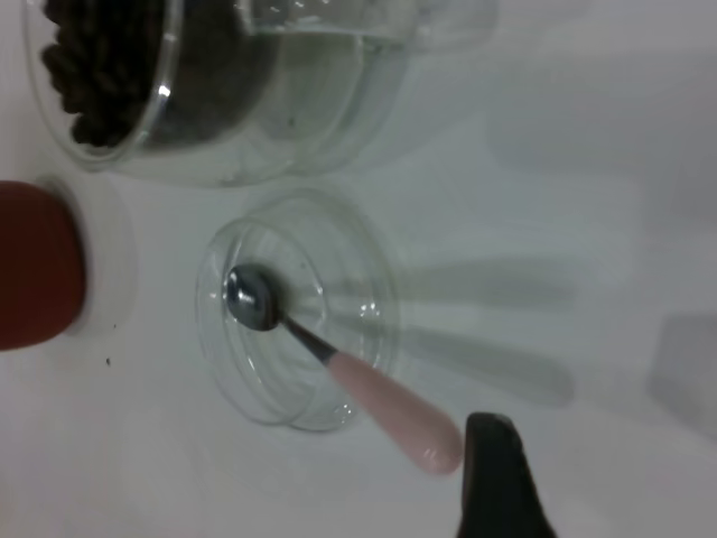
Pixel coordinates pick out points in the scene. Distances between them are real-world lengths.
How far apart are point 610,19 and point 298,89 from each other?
0.09 metres

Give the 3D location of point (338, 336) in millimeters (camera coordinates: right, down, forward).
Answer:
(-5, 23, 249)

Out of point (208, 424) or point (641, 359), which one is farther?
point (208, 424)

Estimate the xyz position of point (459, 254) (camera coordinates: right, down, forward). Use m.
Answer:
(0.033, -0.006, 0.208)

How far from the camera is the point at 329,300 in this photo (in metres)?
0.25

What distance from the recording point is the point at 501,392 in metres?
0.20

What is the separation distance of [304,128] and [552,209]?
0.10 m

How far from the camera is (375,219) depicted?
0.23 metres

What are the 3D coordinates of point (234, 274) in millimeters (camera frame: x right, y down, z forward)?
(-48, 0, 277)

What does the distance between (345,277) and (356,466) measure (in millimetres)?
70

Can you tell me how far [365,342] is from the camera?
9.44 inches

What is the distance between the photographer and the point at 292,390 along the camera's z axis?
271 millimetres

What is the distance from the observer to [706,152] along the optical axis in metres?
0.16

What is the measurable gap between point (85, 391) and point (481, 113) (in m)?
0.30

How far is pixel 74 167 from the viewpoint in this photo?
371 mm

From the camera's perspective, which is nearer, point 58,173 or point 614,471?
point 614,471

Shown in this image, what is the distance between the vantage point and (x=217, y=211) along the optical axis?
0.948ft

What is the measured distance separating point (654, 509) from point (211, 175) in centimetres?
20.5

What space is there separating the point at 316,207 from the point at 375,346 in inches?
2.17

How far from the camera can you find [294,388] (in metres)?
0.27

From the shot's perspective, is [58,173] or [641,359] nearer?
[641,359]

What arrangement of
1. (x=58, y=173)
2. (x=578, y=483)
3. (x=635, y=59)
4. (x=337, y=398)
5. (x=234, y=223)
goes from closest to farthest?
(x=635, y=59) → (x=578, y=483) → (x=337, y=398) → (x=234, y=223) → (x=58, y=173)

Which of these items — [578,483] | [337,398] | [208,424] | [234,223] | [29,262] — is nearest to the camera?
[578,483]
